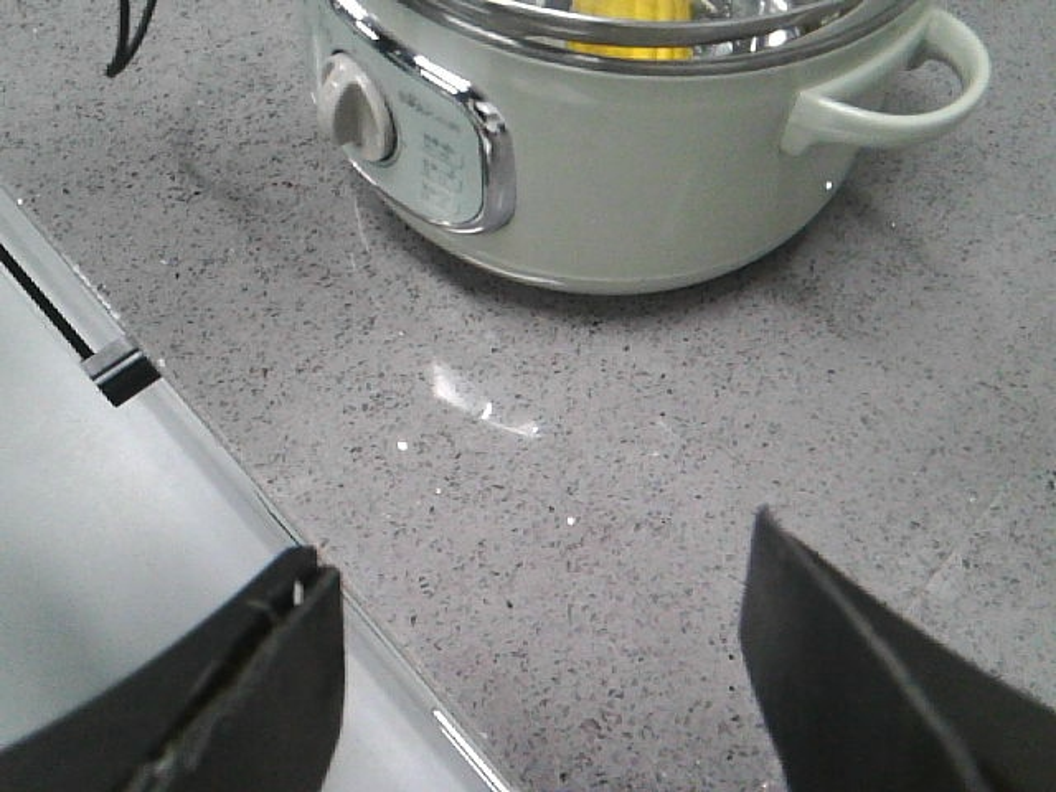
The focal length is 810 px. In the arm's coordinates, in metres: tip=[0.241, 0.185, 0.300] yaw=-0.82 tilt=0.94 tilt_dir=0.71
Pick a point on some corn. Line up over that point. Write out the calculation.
Corn: at (634, 51)
Where the gripper would land: (513, 777)
Offset right in the picture ≈ 0.034 m
Offset up in the picture ≈ 0.177 m
Picture right, in the arm's axes = (cos(yaw), sin(yaw)) = (cos(-0.82), sin(-0.82)) = (0.682, -0.731)
Picture up, in the arm's axes = (-sin(yaw), cos(yaw)) = (0.731, 0.682)
Move = offset right · picture right + offset up · picture up = 0.034 · (0.682, -0.731) + 0.177 · (0.731, 0.682) = (0.153, 0.096) m
Target = tip + move = (0.241, 0.185) + (0.153, 0.096) = (0.394, 0.281) m
Distance to move = √(0.153² + 0.096²) = 0.181 m
Lined up already (within 0.02 m)? 0.181 ≥ 0.02, so no
